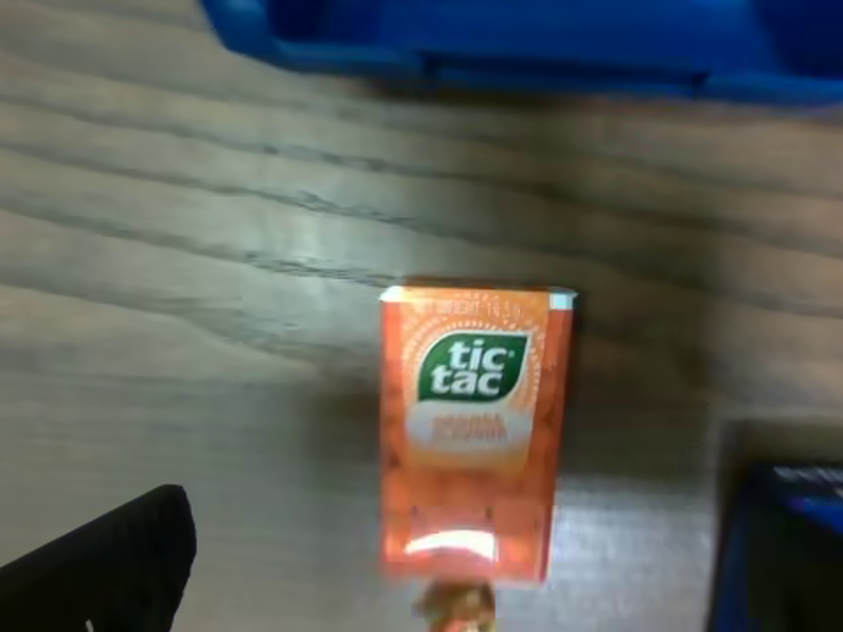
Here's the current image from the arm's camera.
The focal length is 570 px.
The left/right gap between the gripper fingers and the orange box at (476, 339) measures 0.002 meters right.
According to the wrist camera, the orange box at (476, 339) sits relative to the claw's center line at 0.021 meters up.
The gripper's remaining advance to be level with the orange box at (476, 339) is 0.029 meters.
